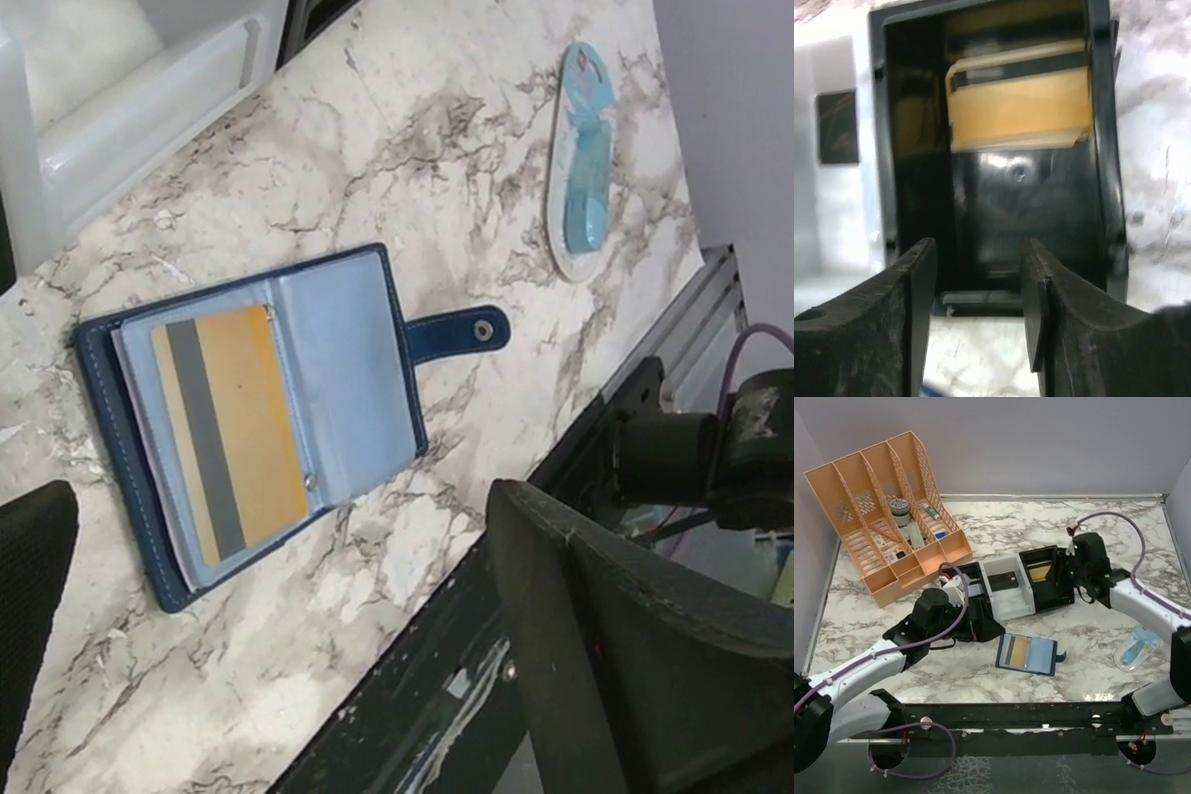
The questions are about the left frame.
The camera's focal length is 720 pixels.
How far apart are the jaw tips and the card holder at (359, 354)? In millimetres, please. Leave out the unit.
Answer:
167
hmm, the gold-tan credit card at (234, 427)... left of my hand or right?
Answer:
left
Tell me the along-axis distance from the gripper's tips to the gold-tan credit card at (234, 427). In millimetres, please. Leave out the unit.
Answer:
80
